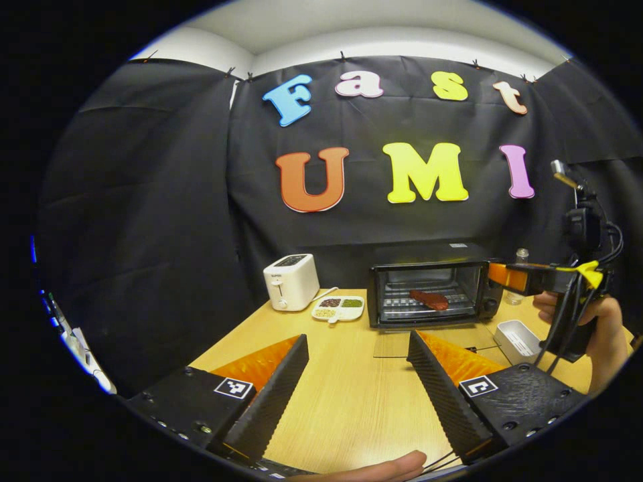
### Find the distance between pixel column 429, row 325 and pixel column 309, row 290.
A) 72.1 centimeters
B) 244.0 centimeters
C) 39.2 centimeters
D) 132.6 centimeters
C

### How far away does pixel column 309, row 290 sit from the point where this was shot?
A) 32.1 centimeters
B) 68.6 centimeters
B

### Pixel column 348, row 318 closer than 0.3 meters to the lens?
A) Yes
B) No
B

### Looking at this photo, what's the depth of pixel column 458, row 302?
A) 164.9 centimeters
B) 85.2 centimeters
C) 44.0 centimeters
C

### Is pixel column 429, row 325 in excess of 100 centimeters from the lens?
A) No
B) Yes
A

